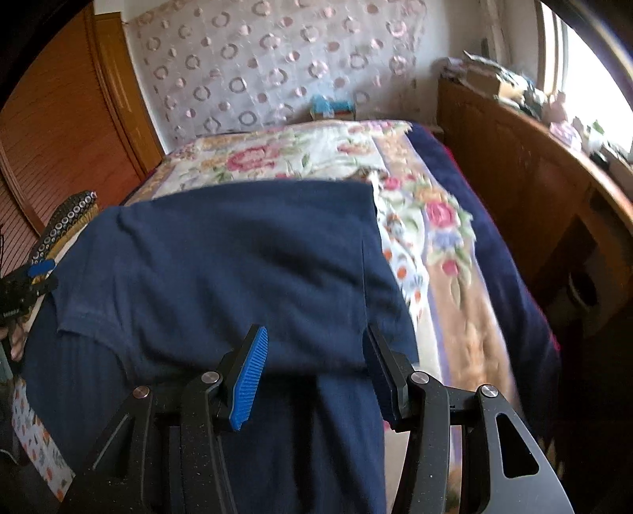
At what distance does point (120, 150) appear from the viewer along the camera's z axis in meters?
0.801

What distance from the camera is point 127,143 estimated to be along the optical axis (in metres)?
0.837

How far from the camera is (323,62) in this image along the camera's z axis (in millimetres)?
1220

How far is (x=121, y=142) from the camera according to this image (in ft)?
2.617

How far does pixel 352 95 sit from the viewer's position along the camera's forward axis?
1.411 metres

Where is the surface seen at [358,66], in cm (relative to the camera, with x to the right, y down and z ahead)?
(29.7, -139.2, 122.8)

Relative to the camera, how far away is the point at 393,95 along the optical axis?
4.513 ft

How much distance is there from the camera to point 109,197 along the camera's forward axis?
2.576 feet

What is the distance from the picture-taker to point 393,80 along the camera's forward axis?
50.61 inches

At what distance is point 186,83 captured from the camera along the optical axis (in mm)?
1257

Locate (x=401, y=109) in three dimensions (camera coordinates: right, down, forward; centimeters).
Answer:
(64.4, -119.1, 145.7)

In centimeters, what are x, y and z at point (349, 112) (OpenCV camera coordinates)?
(23.1, -105.6, 139.6)
